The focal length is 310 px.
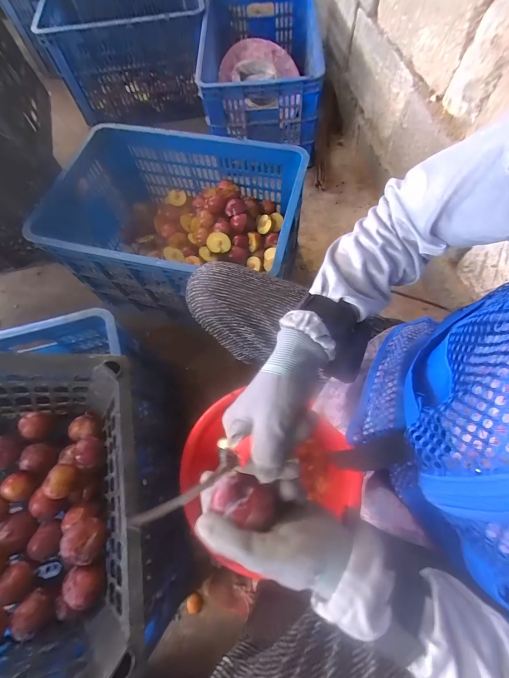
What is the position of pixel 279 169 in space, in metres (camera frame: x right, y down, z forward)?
(0.061, -0.414, 0.729)

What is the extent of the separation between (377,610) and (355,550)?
1.39 inches

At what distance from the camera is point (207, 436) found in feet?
1.74

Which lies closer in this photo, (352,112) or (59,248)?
(59,248)

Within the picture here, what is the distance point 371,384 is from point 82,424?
499 mm

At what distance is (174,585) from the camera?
0.56 m

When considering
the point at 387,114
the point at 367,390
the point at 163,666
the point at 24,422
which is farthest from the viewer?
the point at 387,114

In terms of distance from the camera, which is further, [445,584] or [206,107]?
[206,107]

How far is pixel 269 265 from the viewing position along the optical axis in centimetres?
77.2

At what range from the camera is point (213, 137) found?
700 millimetres

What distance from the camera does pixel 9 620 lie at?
446 millimetres

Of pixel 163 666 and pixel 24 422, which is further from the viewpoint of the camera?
pixel 163 666

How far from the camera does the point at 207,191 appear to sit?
844mm

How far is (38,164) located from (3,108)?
112mm

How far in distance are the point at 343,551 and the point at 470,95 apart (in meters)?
0.74

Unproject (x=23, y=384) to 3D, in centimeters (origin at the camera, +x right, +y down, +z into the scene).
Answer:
(-32.6, 6.2, 44.6)

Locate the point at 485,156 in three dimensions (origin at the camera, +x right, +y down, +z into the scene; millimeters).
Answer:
(154, -122, 197)

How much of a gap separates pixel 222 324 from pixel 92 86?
125.7cm

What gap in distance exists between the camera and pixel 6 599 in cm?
44.7

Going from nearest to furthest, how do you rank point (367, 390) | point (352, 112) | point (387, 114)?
point (367, 390) < point (387, 114) < point (352, 112)

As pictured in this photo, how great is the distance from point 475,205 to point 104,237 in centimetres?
94.1

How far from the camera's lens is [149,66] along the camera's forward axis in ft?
3.55

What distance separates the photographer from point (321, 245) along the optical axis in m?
0.94
